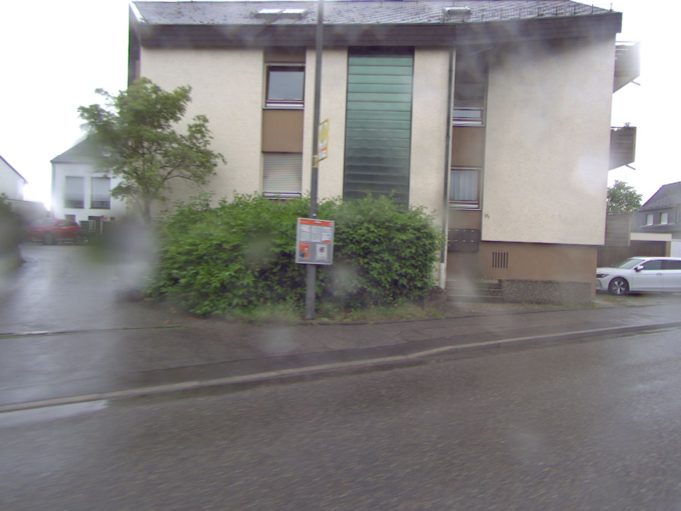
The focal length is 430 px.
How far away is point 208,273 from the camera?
870cm

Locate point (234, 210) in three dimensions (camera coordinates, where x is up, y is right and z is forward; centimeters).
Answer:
(97, -241, 975)

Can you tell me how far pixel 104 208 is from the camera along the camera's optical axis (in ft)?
109

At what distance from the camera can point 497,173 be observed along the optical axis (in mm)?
14190

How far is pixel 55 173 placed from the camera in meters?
33.3

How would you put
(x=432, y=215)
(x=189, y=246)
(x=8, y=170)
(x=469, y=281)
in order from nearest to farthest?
(x=189, y=246)
(x=432, y=215)
(x=469, y=281)
(x=8, y=170)

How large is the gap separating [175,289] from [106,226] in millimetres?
22769

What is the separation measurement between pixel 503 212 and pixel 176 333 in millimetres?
10624

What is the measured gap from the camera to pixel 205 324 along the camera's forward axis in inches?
318

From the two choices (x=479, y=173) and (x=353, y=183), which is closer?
(x=353, y=183)

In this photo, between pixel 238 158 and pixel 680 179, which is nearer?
pixel 238 158

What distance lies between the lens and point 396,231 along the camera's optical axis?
32.4 feet

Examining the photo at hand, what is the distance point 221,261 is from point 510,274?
984 centimetres

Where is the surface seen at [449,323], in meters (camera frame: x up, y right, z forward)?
(-1.32, 2.19, 8.60)

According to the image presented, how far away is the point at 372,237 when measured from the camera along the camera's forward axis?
9.50 metres

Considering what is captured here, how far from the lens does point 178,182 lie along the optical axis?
44.3 feet

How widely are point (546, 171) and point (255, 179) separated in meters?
9.39

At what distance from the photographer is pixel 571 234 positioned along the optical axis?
46.1 feet

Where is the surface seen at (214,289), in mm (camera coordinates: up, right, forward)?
(-656, -2522, 8646)

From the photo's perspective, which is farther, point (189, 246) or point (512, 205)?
point (512, 205)

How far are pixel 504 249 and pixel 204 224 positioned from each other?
9754mm

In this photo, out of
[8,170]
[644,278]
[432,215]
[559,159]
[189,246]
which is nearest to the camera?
[189,246]

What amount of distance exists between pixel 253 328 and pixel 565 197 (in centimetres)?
1121
